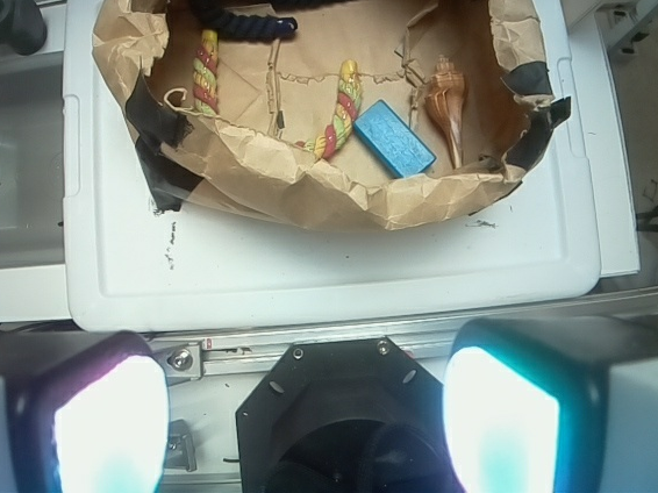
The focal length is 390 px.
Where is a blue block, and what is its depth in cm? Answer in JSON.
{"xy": [394, 138], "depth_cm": 27.8}
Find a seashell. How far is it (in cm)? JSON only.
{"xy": [446, 104], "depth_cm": 27.5}
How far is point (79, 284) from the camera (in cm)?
29.8
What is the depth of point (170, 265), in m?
0.30
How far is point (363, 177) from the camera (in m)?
0.29
